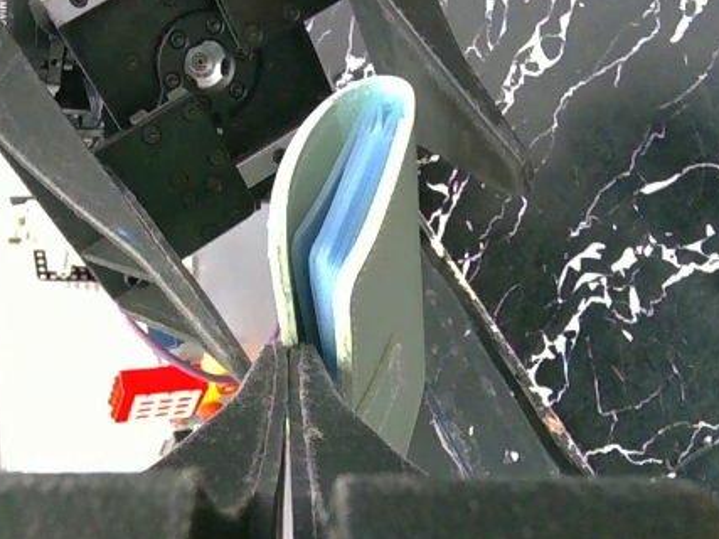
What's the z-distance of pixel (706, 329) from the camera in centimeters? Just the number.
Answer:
29.9
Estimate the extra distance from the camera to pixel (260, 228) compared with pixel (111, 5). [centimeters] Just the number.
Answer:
47.9
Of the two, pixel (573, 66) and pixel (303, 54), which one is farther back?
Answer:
pixel (573, 66)
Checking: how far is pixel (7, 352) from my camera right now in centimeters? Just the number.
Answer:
241.7
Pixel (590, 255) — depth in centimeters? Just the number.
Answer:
34.8
